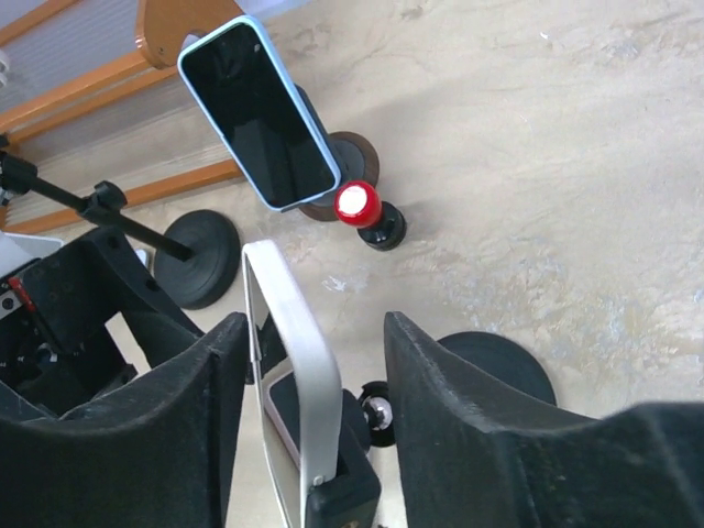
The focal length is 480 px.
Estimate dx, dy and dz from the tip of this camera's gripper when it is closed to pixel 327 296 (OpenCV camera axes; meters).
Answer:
(-0.013, 0.013, 0.296)

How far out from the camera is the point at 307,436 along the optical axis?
13.6 cm

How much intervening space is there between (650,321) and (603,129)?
153mm

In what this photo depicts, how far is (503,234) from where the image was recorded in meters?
0.396

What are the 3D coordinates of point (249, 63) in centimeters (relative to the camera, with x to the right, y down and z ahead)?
(-7.7, -14.8, 35.0)

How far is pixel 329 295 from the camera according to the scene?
445 mm

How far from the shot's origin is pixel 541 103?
41.2 cm

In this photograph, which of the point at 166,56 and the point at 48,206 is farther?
the point at 48,206

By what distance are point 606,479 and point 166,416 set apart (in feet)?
0.188

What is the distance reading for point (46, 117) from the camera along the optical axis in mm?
697

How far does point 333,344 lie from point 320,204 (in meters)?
0.135

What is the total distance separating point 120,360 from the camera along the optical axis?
0.285m

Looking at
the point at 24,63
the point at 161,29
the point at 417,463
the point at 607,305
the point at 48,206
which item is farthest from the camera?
the point at 48,206

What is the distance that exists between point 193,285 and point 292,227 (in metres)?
0.122

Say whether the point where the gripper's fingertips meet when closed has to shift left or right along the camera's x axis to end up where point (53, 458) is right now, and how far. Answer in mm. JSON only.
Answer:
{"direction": "left", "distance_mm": 18}

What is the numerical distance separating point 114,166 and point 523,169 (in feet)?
1.650

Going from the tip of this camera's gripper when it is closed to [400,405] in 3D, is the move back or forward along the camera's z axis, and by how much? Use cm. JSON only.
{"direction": "back", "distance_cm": 3.2}

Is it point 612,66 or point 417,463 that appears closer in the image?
point 417,463

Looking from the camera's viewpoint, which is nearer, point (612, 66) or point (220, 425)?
point (220, 425)

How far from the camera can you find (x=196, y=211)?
523mm

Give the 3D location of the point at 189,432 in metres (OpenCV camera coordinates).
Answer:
(-0.028, 0.029, 0.079)

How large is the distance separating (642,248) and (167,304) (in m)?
0.328

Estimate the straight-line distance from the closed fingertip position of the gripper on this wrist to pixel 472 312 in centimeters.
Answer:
26.4

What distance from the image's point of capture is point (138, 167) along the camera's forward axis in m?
0.591

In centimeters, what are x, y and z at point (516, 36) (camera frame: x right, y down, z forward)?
(14.6, -20.3, 43.8)

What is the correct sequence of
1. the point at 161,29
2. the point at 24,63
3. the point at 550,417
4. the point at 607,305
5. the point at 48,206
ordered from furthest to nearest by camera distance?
the point at 48,206
the point at 24,63
the point at 161,29
the point at 607,305
the point at 550,417

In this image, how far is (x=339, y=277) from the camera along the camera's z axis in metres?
0.445
